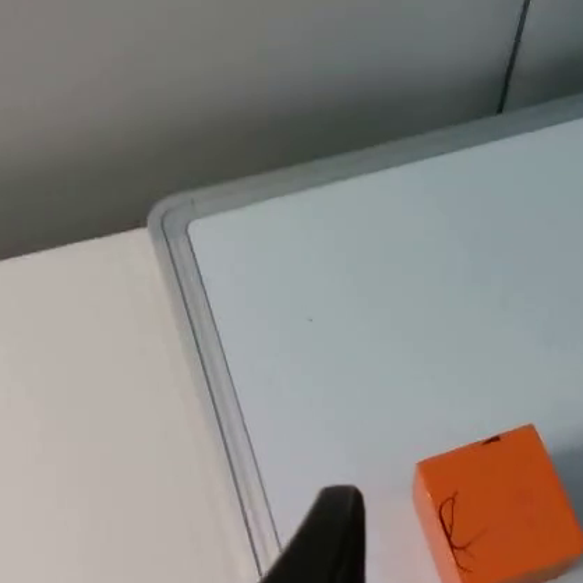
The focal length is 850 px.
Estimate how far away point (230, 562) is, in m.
0.361
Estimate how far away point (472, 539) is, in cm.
31.4
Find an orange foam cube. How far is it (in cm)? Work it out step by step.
Pixel: (500, 523)
Edges: (428, 541), (563, 492)
Apparent span = √((563 − 428)² + (541 − 492)²) = 144 px
Physical span ≈ 5.7 cm
Depth = focal length × physical span / apparent span = 850 × 5.7 / 144 = 33.6 cm
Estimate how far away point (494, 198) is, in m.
0.461
